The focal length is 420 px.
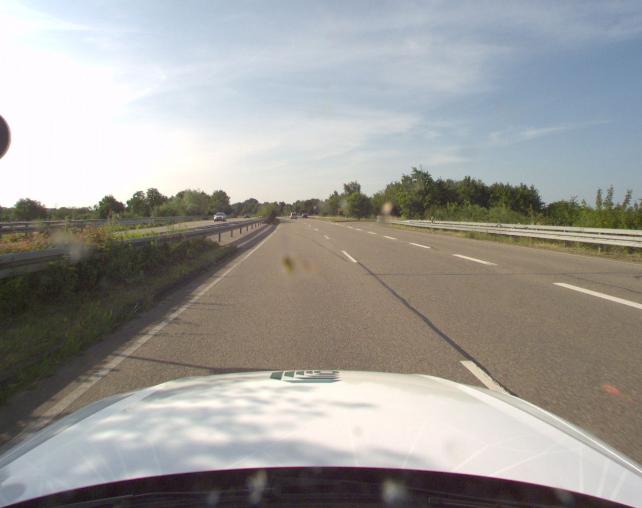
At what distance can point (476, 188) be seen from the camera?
8038 cm

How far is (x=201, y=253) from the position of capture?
14.2 metres

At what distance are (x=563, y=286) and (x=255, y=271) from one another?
22.9ft

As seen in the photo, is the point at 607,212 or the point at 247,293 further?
the point at 607,212

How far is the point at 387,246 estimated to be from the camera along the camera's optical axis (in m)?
18.6

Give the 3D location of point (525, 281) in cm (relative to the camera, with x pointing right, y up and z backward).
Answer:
(435, -53, -939)

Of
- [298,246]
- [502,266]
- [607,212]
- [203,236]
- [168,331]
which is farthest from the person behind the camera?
[607,212]

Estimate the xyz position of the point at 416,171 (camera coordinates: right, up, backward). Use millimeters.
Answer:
(14640, 12837, -65313)

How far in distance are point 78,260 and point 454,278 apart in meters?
7.58

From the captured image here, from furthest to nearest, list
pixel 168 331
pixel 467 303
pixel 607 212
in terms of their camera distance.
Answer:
pixel 607 212 > pixel 467 303 > pixel 168 331

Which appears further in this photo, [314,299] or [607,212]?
[607,212]

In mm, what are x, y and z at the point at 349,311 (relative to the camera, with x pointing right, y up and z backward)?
(418, -844, -6645)

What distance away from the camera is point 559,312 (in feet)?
21.8

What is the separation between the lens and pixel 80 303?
638 cm

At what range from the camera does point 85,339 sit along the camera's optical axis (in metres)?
4.96

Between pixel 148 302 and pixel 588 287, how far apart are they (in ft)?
27.3

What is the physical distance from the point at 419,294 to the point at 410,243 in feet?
41.7

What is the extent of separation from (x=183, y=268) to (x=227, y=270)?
63.2 inches

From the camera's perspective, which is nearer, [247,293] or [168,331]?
[168,331]

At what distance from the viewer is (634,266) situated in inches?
456

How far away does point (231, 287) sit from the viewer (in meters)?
8.75

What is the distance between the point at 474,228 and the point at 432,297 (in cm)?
1898

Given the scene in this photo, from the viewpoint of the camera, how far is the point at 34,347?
4325mm
